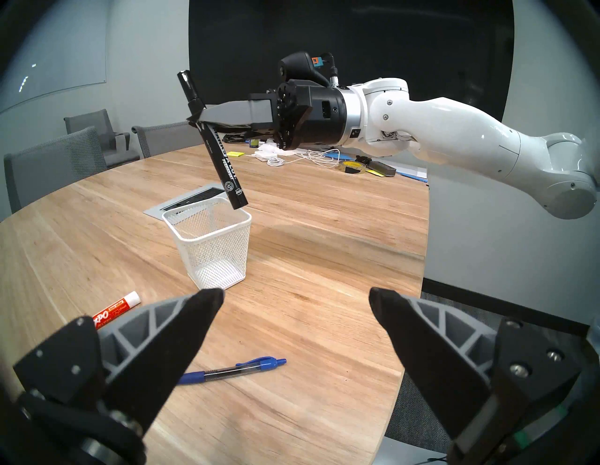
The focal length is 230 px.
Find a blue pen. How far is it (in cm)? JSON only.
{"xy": [263, 364], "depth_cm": 23.4}
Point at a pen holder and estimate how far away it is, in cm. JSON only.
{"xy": [207, 264], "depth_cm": 27.8}
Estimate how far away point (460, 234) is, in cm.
116.1
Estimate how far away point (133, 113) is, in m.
1.782
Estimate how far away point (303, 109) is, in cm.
22.4
